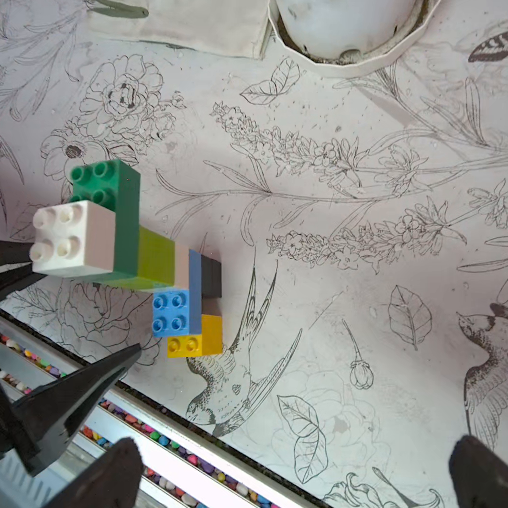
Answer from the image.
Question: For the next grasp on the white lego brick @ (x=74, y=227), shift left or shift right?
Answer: left

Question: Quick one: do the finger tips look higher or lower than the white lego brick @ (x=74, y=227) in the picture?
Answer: lower

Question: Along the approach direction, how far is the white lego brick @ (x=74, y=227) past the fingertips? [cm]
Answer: about 9.2 centimetres

